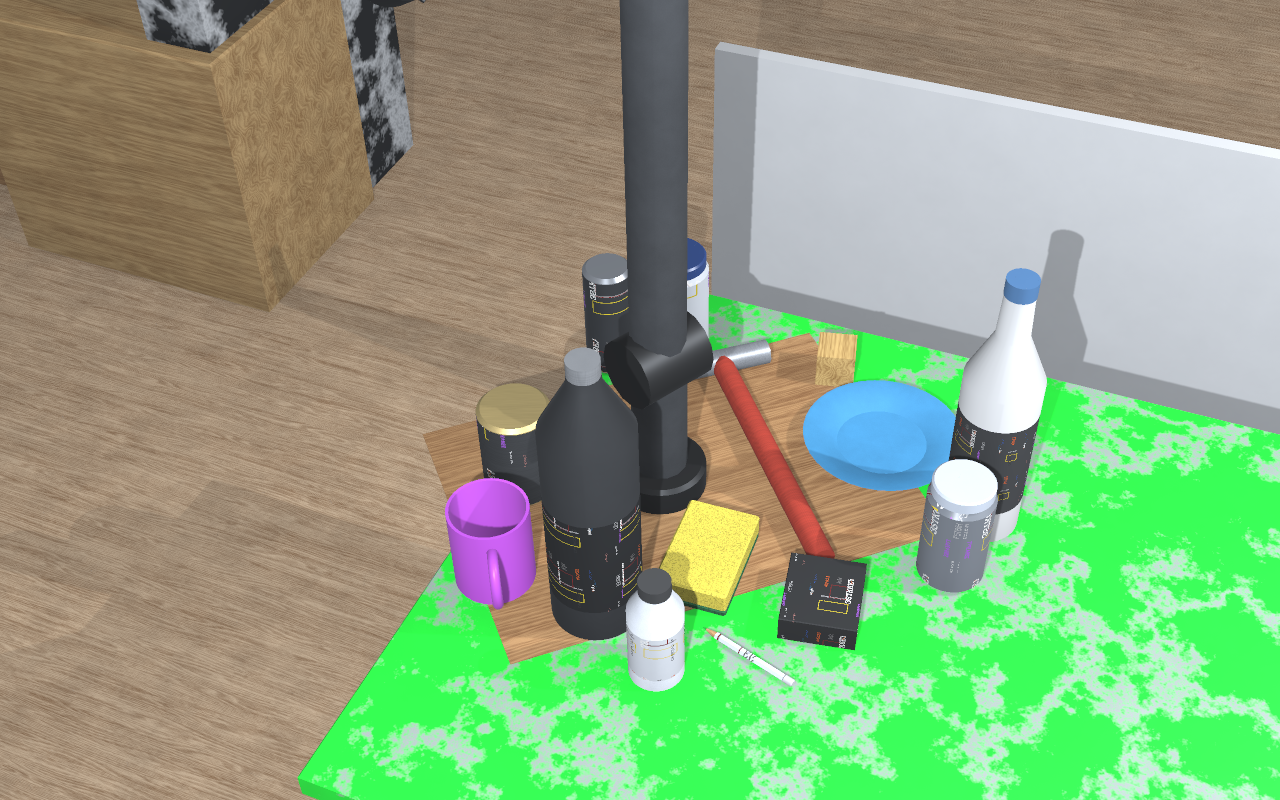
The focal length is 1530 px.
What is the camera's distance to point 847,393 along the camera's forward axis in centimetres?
165.1

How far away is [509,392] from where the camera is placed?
152.1 centimetres

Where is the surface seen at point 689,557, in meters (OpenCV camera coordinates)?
(0.047, 0.151, 1.465)

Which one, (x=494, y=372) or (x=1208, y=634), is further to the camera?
(x=494, y=372)

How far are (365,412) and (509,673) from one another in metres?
1.252

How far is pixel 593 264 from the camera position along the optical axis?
5.358ft

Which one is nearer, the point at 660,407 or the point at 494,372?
the point at 660,407

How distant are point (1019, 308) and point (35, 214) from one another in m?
2.139

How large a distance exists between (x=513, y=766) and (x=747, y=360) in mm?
558

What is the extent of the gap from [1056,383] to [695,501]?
44.8 centimetres

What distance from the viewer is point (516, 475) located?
1521 mm

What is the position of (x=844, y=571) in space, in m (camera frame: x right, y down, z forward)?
(0.194, 0.162, 1.447)

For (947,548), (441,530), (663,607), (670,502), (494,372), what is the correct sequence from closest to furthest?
(663,607)
(947,548)
(670,502)
(441,530)
(494,372)

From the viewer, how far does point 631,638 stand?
1.353 m

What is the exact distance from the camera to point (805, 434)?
1.603m

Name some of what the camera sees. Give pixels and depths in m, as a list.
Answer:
- plate (879, 434): 1.618 m

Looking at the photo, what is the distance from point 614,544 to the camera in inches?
53.01

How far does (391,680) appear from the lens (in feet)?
4.601
